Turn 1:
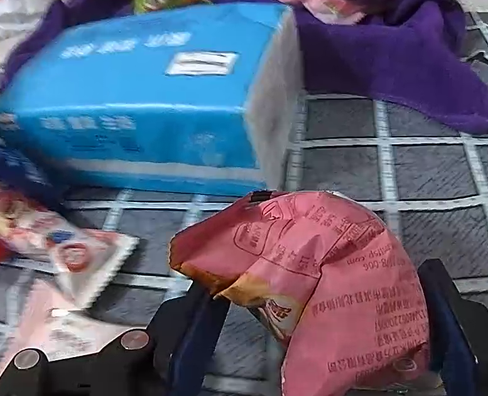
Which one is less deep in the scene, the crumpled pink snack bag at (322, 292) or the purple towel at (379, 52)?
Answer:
The crumpled pink snack bag.
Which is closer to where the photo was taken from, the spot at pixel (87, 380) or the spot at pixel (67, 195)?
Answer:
The spot at pixel (87, 380).
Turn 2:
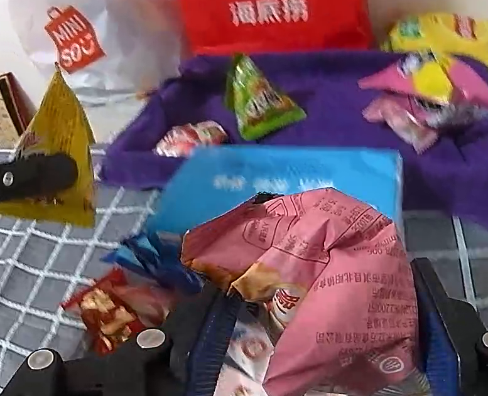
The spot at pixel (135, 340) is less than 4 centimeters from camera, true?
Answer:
No.
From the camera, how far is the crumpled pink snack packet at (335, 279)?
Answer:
Roughly 8.1 centimeters.
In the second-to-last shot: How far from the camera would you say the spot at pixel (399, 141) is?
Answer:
Roughly 17.4 centimeters.
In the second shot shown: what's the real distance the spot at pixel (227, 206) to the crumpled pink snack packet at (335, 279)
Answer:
Roughly 15.8 centimeters.
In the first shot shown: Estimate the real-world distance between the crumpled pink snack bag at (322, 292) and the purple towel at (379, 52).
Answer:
Roughly 15.0 centimeters.
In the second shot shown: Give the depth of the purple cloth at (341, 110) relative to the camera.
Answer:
Roughly 37.9 centimeters.
